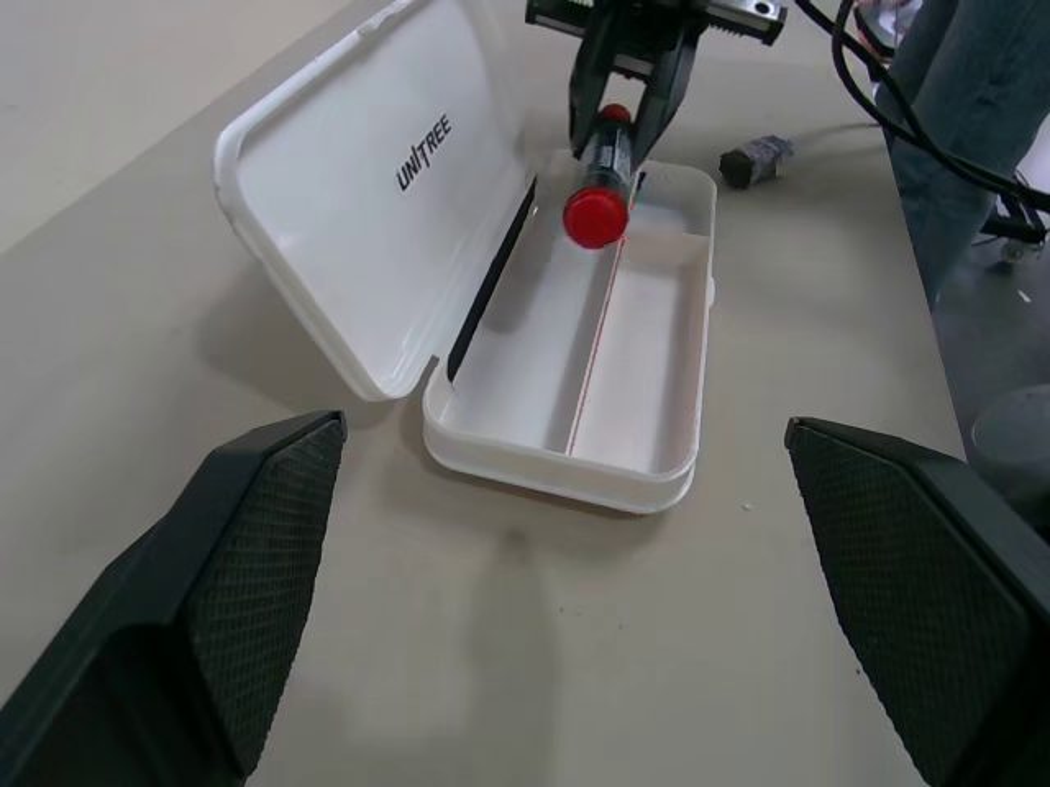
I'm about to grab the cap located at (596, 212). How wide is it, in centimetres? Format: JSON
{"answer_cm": 2.2}
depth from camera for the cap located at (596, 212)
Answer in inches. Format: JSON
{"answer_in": 8.5}
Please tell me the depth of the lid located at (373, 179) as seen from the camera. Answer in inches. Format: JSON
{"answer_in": 7.9}
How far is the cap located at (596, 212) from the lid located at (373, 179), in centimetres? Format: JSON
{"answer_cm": 7.4}
